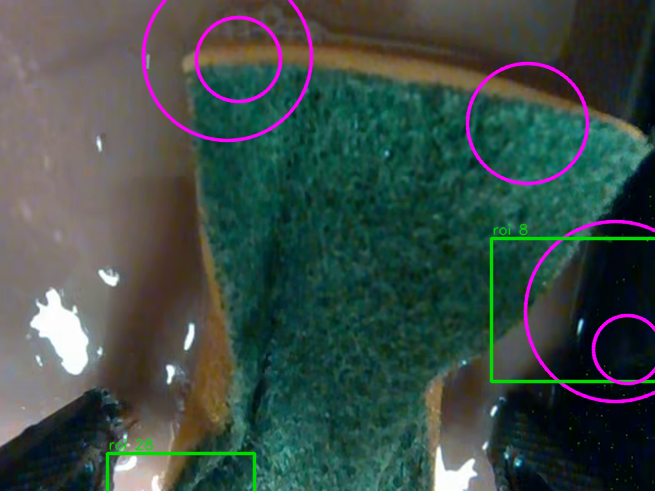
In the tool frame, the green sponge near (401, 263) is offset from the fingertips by 0.017 m to the right, 0.038 m up and 0.005 m back.
